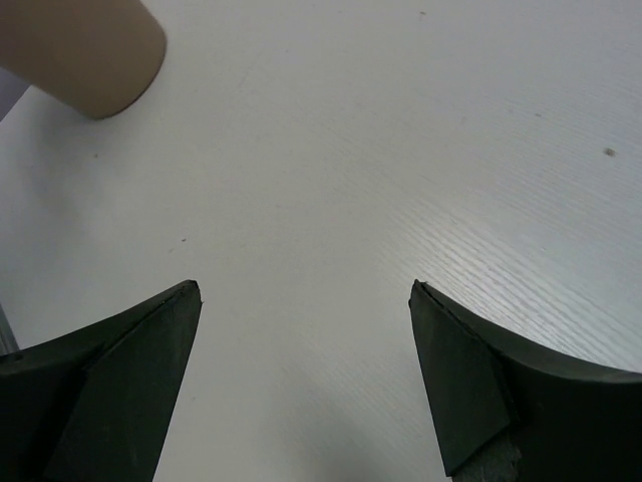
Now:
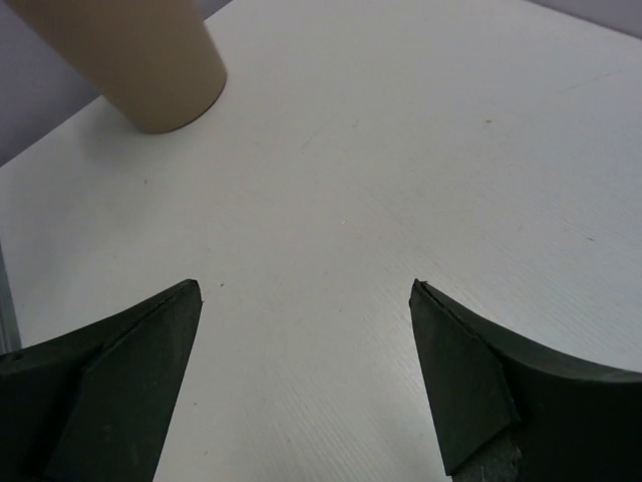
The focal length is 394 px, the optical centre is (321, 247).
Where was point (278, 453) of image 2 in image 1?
[258, 386]
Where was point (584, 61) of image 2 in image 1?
out of view
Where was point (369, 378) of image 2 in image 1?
[333, 300]
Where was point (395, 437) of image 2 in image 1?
[364, 350]
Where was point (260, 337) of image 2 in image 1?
[226, 283]
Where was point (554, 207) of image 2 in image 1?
[497, 90]
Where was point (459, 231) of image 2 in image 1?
[404, 136]
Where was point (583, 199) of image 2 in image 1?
[527, 74]
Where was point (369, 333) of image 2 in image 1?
[328, 257]
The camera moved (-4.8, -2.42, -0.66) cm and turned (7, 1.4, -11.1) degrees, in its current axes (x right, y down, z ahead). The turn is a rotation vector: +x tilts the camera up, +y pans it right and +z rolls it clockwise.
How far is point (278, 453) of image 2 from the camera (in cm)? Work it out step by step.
Match in image 1: (258, 386)
Lens distortion: small
With the camera's turn undone = (258, 386) rotated by (-7, -1.4, 11.1) degrees = (213, 427)
Disparity in x = 213 − 278 = -65 px
Pixels from centre = 213 − 321 = -108 px
Depth = (focal length × move right − pixels from centre × move ahead) ÷ disparity = (394 × (-4.8) − (-108) × (-0.66)) ÷ (-65) = (-1891.2 − 71.28) ÷ (-65) = -1962.48 ÷ (-65) = 30.2 cm
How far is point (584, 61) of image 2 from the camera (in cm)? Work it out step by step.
Match in image 1: out of view, so can't triangulate
Depth by eye ≈ 39.5 cm
